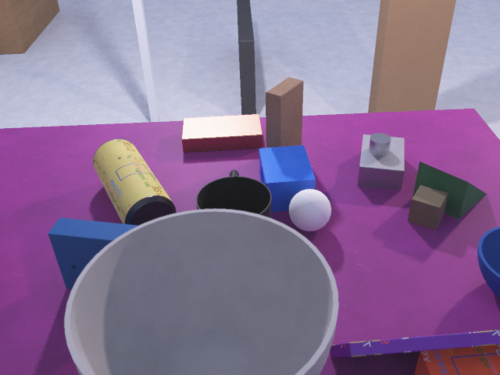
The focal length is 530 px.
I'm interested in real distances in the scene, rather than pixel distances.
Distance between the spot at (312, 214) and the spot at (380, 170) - 4.7 in
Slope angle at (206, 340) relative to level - 0 deg
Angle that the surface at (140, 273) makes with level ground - 74 deg
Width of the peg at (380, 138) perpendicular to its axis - 0.9 in
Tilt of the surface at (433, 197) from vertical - 90 deg
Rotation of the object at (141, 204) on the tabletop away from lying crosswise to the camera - 62 deg
